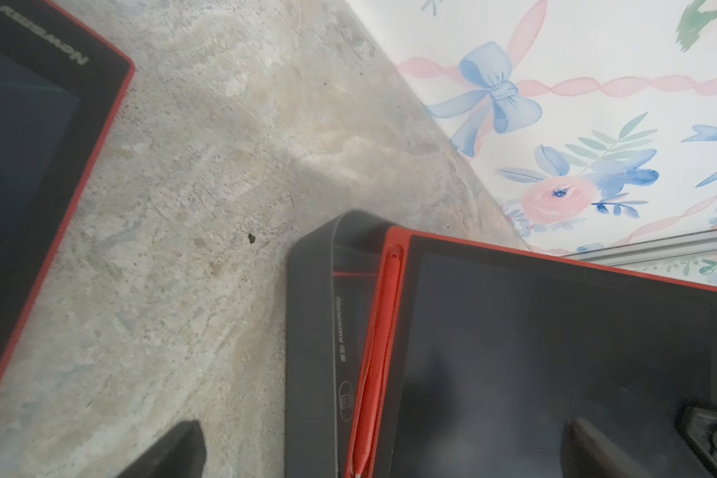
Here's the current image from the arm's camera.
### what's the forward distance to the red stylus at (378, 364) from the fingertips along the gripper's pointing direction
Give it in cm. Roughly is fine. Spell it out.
Nine centimetres

